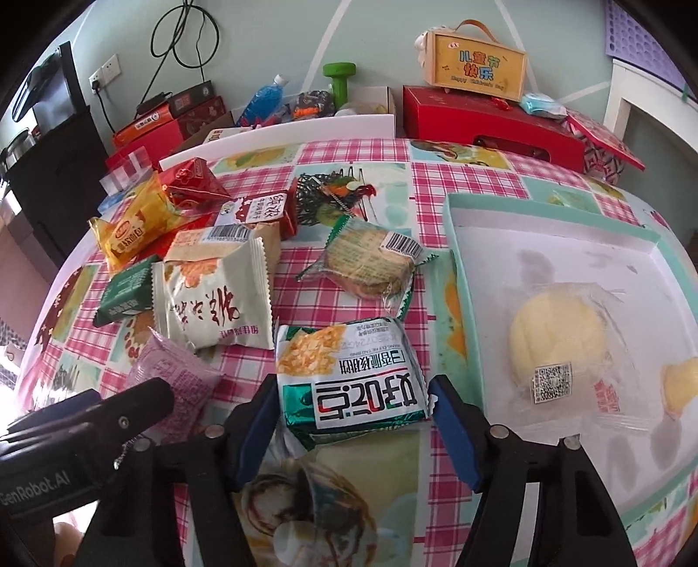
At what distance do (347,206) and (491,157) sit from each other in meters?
0.196

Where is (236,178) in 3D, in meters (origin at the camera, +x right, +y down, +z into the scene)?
(-0.137, -0.151, 0.265)

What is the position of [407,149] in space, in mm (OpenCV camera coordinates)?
(62, -182, 266)

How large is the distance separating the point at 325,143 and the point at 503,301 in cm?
27.3

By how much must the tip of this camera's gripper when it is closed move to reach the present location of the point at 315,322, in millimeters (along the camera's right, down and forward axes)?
(-24, -27, 32)

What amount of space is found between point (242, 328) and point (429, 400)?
0.105 meters

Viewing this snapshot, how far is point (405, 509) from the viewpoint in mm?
98

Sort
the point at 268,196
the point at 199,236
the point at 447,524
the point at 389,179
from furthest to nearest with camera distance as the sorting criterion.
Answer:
the point at 389,179 > the point at 268,196 > the point at 199,236 > the point at 447,524

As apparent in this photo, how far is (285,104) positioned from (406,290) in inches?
23.65

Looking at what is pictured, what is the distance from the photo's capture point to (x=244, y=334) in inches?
5.59

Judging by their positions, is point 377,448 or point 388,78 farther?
point 388,78

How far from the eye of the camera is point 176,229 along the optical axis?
222mm

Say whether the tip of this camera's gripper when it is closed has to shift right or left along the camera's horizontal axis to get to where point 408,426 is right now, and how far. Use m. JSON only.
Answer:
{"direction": "right", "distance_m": 0.026}

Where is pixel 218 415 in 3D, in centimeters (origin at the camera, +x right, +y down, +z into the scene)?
(-7.7, 6.2, 13.0)

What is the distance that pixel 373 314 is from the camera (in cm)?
16.1

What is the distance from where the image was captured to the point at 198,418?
12.8 cm

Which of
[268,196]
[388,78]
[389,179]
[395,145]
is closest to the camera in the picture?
[268,196]

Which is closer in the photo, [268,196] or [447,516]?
[447,516]

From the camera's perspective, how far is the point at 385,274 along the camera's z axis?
0.153 metres

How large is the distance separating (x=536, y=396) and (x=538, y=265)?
124 millimetres

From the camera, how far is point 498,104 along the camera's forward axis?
33.1 cm

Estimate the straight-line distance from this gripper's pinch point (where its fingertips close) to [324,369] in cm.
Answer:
2.5

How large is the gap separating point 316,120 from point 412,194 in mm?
199

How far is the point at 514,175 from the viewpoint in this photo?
23.4 cm

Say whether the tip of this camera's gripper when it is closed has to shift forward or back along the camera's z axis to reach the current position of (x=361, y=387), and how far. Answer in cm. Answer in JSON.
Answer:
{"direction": "back", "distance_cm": 2.2}

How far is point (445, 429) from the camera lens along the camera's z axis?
91 millimetres

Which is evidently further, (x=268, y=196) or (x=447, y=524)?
(x=268, y=196)
